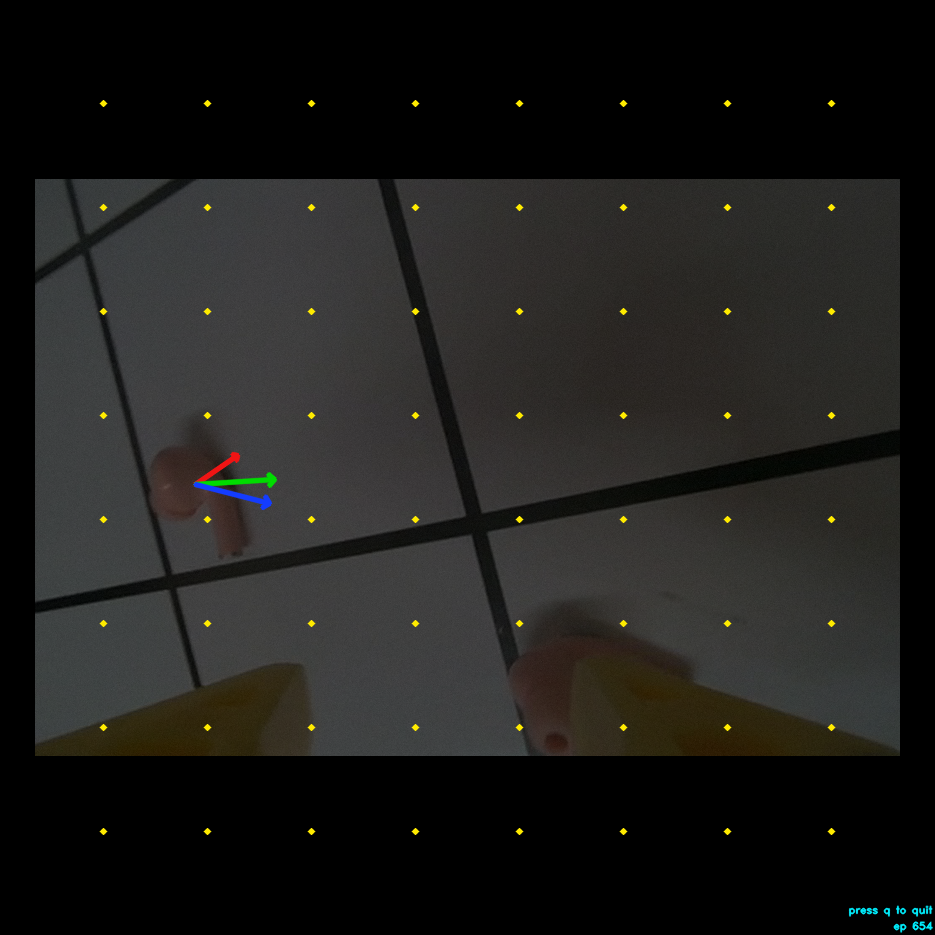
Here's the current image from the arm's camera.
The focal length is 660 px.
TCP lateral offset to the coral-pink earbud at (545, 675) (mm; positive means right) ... +21
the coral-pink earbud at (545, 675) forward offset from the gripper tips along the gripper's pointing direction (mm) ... 25
